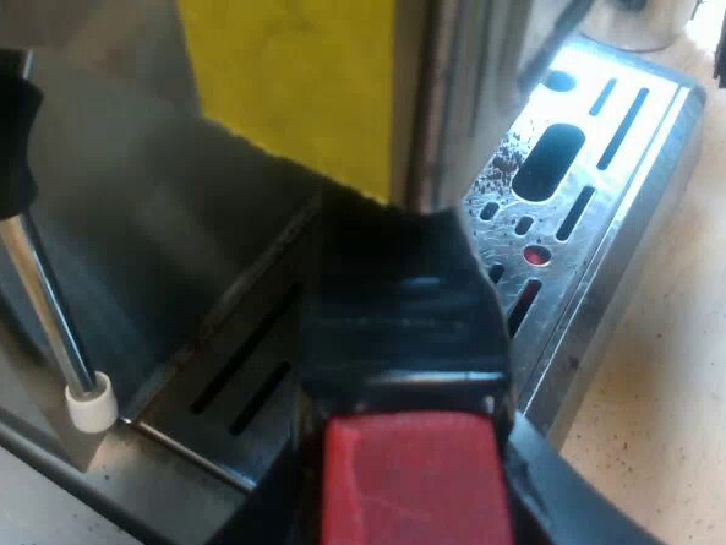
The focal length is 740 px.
Given 50 centimetres, is the slotted drip tray at x=606, y=213 nearer the camera than that?
yes

Estimate the distance from the camera to the spot at x=443, y=22. Reply in plain English.
It's roughly 6.4 centimetres from the lens.

If I'm looking through this camera, how far away is the yellow sticker at x=294, y=66? Reply in plain English.
7.2 centimetres, roughly.

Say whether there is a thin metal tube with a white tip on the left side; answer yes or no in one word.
Yes

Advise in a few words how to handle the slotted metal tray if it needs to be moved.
Hold it by the edges, keeping it level.

Please verify whether the lens is less than 21 centimetres from the spot at x=377, y=397.
yes

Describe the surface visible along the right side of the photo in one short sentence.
It is a light tan worktop scattered with small dark specks.

